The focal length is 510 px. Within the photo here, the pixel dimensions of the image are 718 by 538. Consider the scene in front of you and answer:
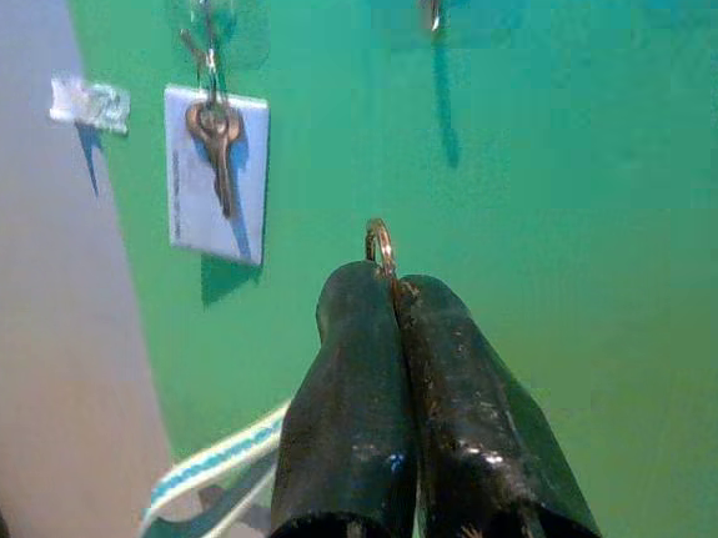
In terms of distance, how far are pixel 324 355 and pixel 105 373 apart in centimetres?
38.0

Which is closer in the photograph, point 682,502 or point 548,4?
point 548,4

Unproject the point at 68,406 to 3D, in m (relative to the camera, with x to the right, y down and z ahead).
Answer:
(-0.265, 0.125, 0.447)

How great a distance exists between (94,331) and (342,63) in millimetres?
289

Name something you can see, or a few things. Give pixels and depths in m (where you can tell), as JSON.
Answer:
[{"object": "white tag", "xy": [191, 199], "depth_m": 0.247}, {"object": "metal key ring", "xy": [378, 237]}]

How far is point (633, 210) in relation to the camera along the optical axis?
174mm

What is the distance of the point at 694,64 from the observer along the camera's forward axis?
0.152 metres

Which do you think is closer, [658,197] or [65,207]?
[658,197]

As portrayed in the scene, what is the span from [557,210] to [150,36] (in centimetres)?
20.0

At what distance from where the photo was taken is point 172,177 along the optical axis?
0.246 m

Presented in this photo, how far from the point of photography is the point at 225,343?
0.291 metres

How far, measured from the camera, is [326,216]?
0.748 ft

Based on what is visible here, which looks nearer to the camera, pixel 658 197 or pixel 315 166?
pixel 658 197

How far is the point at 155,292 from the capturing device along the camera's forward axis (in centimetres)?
30.3

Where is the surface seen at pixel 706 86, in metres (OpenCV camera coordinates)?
(0.105, -0.055, 0.153)

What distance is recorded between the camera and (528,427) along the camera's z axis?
0.061 metres

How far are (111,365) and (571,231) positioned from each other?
0.343 meters

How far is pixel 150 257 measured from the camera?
293 millimetres
